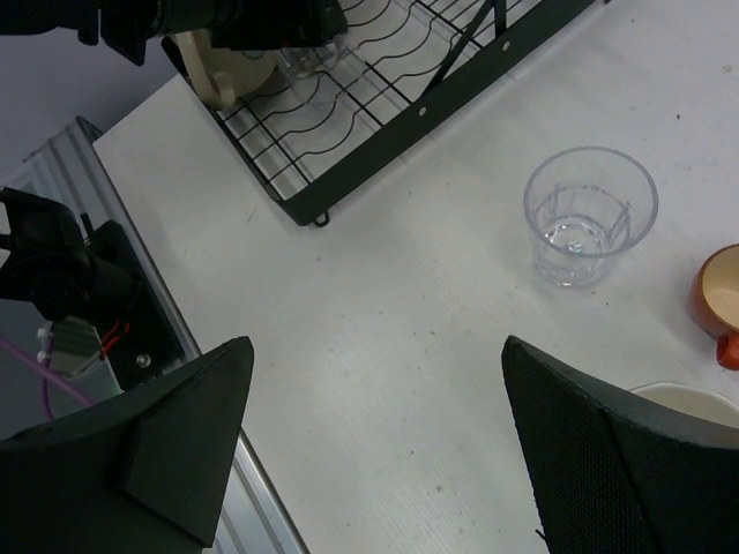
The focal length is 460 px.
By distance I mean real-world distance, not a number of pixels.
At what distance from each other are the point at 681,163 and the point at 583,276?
133 millimetres

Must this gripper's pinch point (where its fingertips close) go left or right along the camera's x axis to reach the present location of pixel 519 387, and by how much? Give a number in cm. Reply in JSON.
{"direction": "right", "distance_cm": 4.2}

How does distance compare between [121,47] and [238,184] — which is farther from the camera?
[238,184]

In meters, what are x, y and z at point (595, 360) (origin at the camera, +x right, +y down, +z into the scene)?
(0.165, 0.058, 0.345)

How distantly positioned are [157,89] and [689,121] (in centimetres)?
63.7

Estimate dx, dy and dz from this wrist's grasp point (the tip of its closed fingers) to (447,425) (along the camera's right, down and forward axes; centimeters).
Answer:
(5.6, 9.4, 20.9)

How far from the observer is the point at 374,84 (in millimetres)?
469

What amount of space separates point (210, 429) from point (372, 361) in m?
0.282

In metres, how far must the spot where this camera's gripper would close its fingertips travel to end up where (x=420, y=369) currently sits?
0.237

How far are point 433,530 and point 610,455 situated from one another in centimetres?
30.0

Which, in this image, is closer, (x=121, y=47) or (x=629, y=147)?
(x=121, y=47)

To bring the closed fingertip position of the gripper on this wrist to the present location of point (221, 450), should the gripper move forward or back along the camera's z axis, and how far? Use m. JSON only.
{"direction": "back", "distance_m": 0.030}

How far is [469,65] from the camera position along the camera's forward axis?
0.383 meters

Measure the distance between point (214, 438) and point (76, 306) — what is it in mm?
363

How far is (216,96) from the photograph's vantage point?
44.5 centimetres

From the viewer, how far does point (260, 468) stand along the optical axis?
1.254 feet

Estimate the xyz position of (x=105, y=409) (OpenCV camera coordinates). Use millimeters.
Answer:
(-52, 24, 86)

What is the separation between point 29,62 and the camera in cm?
52.3

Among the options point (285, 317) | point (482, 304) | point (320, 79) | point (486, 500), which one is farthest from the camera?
point (320, 79)

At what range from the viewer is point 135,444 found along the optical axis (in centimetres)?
7.9

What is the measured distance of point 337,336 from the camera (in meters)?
0.405

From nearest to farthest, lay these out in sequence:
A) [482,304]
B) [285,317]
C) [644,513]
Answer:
[644,513]
[482,304]
[285,317]

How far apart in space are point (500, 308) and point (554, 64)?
252mm

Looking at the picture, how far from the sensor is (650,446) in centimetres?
6.7

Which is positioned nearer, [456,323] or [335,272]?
[456,323]

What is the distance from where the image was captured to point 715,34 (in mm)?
405

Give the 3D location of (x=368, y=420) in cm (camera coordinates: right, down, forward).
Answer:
(-0.8, 11.3, 37.5)
